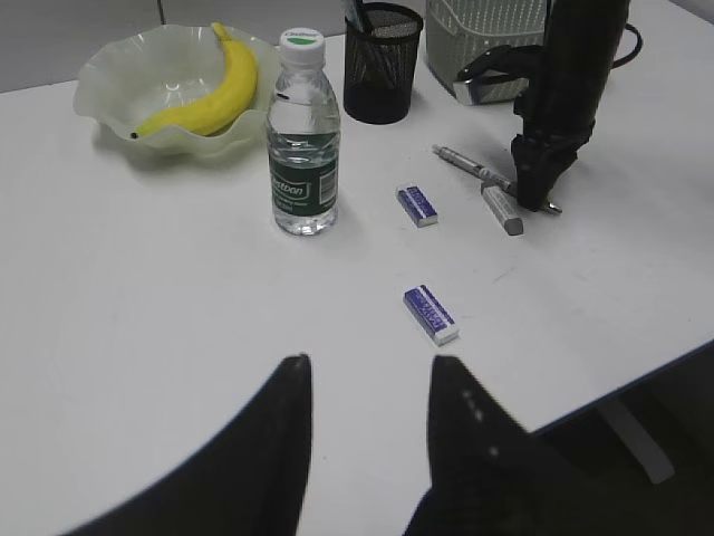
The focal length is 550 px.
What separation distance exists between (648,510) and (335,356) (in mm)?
907

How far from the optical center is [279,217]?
484mm

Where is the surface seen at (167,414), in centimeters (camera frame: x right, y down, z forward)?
(-12.6, 11.1, 36.7)

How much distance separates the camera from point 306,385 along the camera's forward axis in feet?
0.344

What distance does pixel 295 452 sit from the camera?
0.319 ft

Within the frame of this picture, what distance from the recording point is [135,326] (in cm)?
41.3

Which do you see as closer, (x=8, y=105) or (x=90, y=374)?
(x=90, y=374)

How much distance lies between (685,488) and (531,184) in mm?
869

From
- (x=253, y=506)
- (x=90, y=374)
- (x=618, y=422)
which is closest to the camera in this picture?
(x=253, y=506)

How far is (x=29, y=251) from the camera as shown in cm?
45.7

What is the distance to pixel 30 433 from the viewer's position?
353 millimetres

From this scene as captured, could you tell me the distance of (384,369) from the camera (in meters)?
0.400

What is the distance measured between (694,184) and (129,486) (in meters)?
0.576

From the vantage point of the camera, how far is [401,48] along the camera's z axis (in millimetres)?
554

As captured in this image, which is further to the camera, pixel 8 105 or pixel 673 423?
pixel 673 423

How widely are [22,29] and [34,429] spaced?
438mm

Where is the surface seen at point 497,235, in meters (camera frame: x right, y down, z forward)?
(0.128, -0.012, 0.503)

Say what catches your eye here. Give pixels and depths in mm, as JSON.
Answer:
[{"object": "silver pen", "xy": [473, 169], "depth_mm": 558}]
